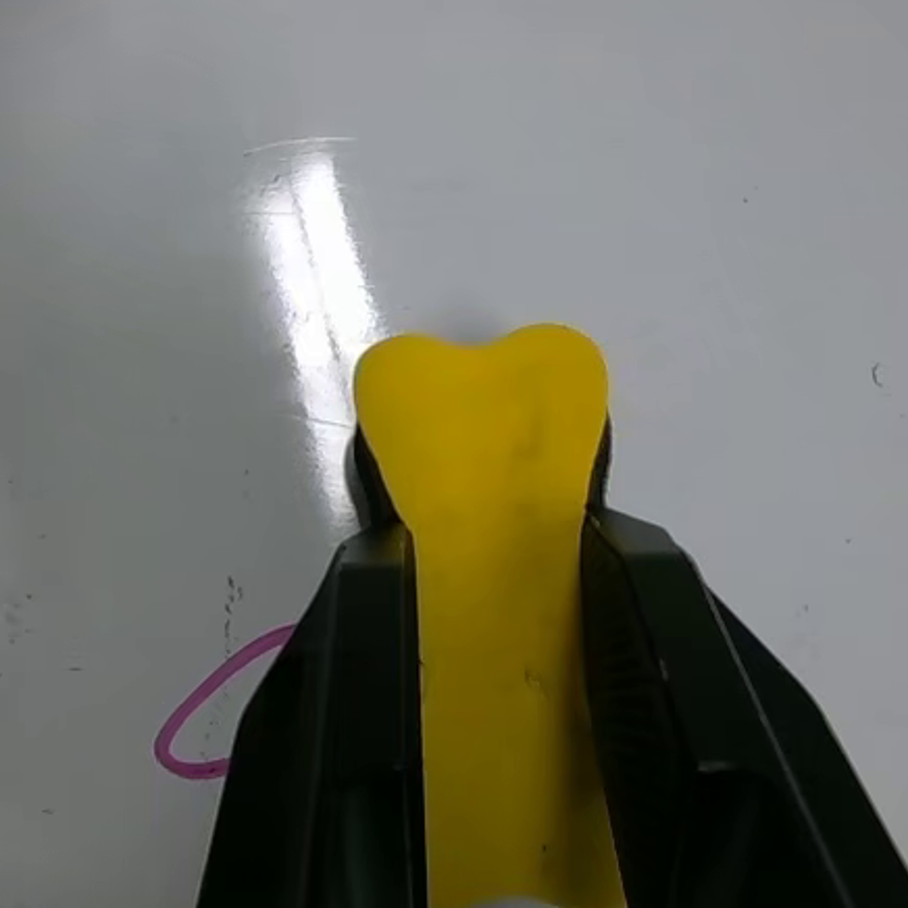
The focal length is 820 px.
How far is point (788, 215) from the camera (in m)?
0.14
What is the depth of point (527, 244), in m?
0.13
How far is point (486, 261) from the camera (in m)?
0.13
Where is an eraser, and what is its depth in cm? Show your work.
Pixel: (484, 596)
Edges: (475, 344), (552, 903)
Span in the image = sqrt((552 - 475)^2 + (903 - 344)^2) = 564 px
Actual span ≈ 6.4 cm
Distance = focal length * actual span / span in the image = 820 * 6.4 / 564 = 9.3 cm
